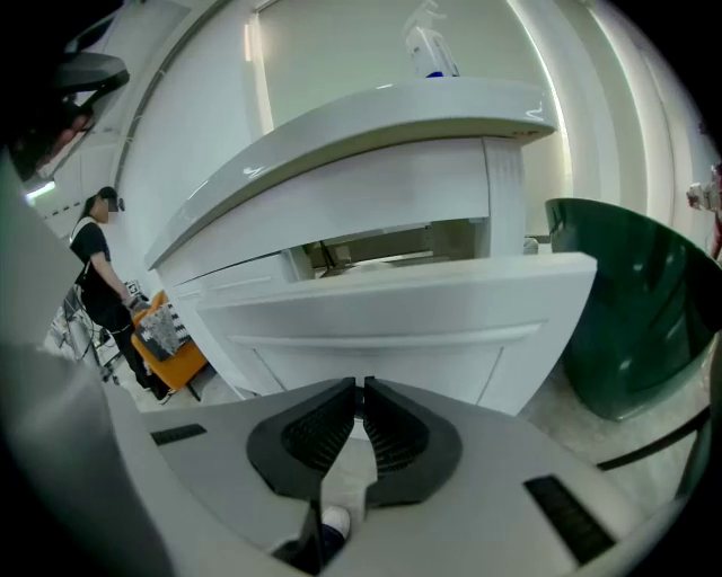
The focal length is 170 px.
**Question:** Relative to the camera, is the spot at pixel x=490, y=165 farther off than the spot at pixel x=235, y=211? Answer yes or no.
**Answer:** No.

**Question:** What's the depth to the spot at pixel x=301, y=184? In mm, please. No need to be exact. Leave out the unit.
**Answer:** 192

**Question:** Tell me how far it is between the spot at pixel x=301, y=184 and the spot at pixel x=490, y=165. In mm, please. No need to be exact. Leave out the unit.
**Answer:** 228

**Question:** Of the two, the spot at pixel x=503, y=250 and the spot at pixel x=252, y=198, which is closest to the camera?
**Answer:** spot at pixel x=503, y=250

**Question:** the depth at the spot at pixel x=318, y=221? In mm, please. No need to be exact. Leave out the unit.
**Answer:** 214

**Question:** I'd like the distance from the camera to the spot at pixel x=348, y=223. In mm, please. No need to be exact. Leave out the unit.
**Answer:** 208

